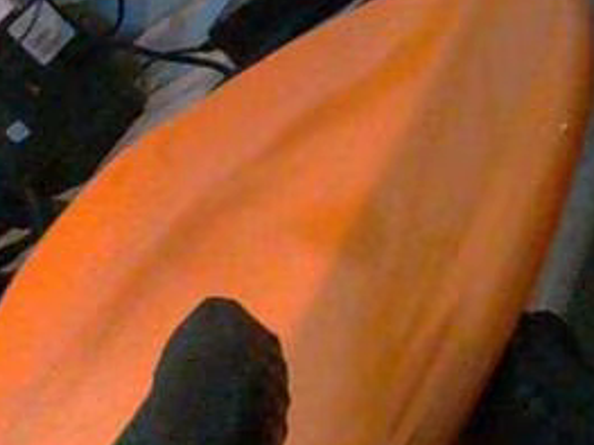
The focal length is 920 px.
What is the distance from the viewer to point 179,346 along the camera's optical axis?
8.8 centimetres

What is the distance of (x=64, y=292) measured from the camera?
0.256 meters

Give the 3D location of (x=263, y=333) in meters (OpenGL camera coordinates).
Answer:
(-0.003, -0.011, -0.087)

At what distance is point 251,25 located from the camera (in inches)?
19.94

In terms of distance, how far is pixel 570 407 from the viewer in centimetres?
7.4

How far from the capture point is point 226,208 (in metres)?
0.214

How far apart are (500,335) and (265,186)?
0.410 feet

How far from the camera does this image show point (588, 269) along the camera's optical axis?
20.5 cm

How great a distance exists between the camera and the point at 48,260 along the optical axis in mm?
270

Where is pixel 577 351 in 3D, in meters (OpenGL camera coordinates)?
(0.025, -0.012, -0.081)

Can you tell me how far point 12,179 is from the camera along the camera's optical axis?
0.512 meters

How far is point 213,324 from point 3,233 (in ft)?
1.655

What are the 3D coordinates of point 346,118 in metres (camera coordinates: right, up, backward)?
(0.010, 0.021, -0.192)

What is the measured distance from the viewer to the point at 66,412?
22.7 centimetres
